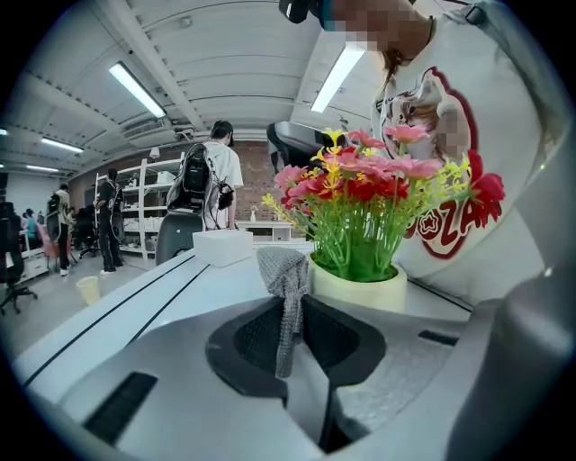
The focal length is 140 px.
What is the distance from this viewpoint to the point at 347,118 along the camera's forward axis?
2212 mm

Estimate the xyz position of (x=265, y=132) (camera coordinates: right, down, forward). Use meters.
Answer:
(-0.514, -2.013, 2.479)

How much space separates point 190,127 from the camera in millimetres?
2122

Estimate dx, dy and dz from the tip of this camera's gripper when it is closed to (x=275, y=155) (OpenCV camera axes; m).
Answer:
(-0.029, -0.167, 0.084)

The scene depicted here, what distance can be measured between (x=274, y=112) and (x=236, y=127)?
104.6cm

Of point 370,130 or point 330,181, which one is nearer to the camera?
point 330,181

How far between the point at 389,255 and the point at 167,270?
0.400 m

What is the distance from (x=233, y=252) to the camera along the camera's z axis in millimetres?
324

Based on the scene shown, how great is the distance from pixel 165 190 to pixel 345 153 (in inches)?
146.60

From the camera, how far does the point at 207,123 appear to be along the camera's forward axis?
7.736 ft

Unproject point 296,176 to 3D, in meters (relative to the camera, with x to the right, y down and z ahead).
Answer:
(0.007, -0.053, 0.132)

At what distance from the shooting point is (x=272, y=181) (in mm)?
2965

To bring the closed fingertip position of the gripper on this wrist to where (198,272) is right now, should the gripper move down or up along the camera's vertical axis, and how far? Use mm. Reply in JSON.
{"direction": "down", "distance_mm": 44}

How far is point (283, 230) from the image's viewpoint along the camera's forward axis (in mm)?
2904

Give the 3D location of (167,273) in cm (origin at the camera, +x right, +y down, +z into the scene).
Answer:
(-27.0, 9.9, 23.4)

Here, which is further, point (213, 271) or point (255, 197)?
point (255, 197)

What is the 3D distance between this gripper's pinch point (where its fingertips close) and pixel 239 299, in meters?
0.130

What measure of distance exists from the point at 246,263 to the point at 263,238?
8.729ft

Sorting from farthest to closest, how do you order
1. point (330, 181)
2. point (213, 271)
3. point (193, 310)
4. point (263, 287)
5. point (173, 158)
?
point (173, 158) > point (213, 271) > point (263, 287) > point (193, 310) > point (330, 181)

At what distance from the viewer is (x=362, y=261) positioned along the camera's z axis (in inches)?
4.19

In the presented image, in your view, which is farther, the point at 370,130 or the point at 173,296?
the point at 370,130

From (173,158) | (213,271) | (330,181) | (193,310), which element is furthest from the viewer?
(173,158)

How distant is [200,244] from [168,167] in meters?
3.187

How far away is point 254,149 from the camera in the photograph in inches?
109.63

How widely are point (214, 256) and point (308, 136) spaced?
0.309 metres

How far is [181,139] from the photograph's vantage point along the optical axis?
2326 mm

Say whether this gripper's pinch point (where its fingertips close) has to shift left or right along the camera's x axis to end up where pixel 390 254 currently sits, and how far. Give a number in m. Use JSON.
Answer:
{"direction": "right", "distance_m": 0.077}
